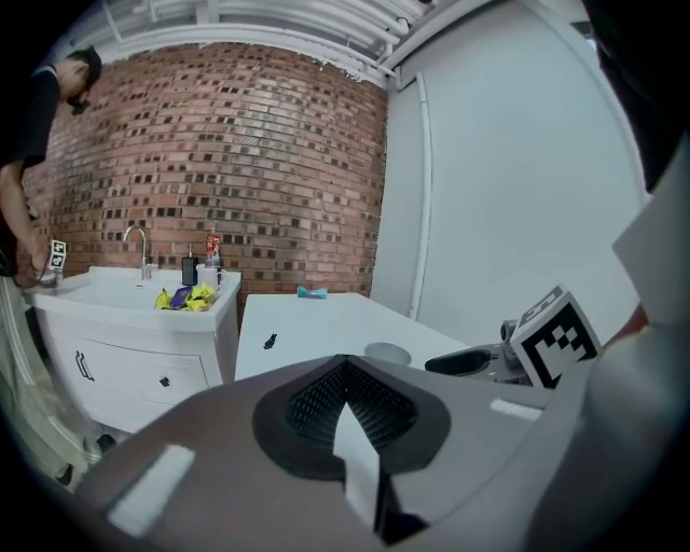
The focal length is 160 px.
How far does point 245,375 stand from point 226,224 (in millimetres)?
757

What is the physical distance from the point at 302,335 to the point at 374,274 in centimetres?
81.4

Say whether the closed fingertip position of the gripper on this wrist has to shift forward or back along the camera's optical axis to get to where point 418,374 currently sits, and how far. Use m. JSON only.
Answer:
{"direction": "back", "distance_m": 0.033}

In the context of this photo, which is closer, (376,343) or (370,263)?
(376,343)

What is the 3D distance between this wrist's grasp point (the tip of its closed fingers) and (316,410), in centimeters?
4.8

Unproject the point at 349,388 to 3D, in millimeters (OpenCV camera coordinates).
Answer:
(4, 78, 98)

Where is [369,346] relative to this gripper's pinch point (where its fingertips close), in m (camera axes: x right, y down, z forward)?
(0.033, 0.064, 0.142)

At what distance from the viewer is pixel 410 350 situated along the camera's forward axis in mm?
387

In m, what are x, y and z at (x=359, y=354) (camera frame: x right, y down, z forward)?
(0.037, 0.188, 0.362)

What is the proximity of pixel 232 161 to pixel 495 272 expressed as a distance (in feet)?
4.26

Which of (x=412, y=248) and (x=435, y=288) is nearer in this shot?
(x=435, y=288)

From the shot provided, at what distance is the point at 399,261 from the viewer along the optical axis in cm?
93.7

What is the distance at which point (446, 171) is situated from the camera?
2.108 feet

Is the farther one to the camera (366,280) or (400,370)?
(366,280)

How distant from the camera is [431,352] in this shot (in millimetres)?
383

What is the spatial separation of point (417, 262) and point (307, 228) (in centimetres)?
62.4

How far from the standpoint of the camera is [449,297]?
65.8 centimetres

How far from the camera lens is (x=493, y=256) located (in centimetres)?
49.5

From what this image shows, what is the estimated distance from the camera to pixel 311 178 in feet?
2.76

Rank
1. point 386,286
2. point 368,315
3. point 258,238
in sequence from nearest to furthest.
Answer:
point 368,315 < point 258,238 < point 386,286

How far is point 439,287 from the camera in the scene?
70.3cm

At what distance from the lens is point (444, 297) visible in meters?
0.68

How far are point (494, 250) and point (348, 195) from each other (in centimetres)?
82.9

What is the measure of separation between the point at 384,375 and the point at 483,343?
0.72m

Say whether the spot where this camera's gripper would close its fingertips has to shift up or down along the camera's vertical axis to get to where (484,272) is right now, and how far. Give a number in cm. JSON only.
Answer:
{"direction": "up", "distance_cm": 6.5}

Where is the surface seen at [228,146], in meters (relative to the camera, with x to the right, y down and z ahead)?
(-0.606, -0.677, 0.608)

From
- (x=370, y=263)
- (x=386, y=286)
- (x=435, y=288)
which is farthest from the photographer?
(x=370, y=263)
